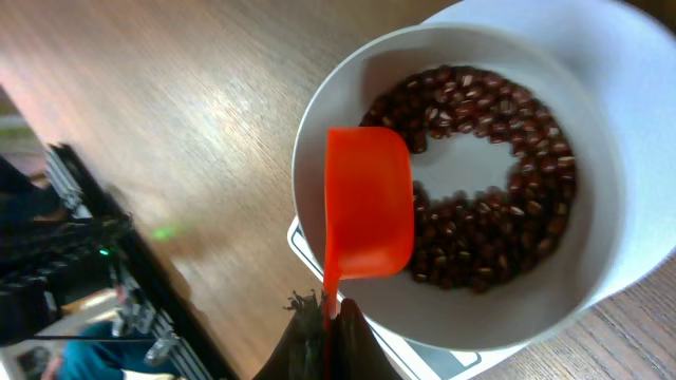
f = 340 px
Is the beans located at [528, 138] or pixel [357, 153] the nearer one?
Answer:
pixel [357, 153]
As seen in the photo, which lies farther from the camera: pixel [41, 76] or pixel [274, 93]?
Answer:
pixel [41, 76]
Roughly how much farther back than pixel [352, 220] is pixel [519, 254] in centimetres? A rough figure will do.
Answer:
around 4 centimeters
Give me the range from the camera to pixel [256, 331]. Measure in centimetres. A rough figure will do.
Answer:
around 35 centimeters
